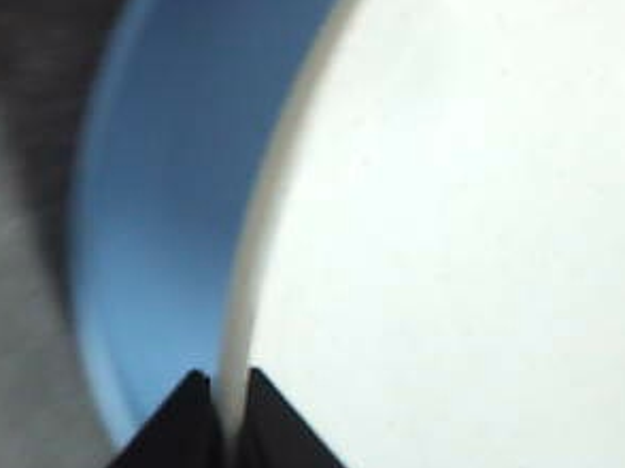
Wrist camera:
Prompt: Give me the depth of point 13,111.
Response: approximately 20.1 cm

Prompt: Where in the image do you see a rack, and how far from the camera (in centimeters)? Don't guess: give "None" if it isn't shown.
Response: None

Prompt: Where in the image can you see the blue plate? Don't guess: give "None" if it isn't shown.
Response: 213,101

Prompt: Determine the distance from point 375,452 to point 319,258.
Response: approximately 3.2 cm

